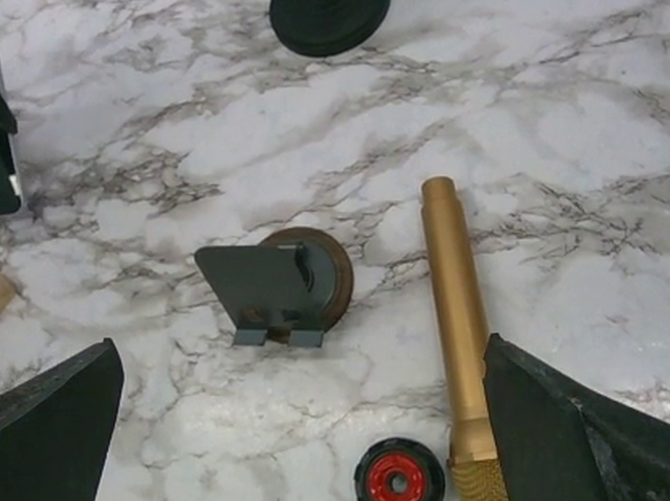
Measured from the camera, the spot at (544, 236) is 46 cm away.
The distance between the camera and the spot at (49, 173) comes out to 61 cm.
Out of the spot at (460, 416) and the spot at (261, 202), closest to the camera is the spot at (460, 416).
